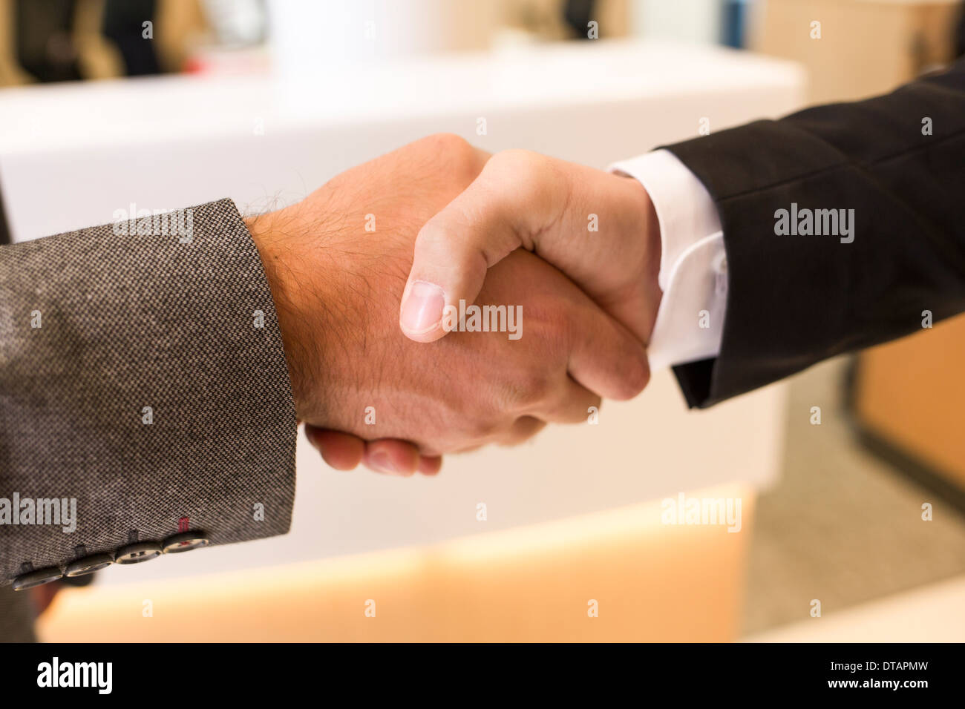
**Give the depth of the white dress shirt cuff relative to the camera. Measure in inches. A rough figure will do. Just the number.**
16

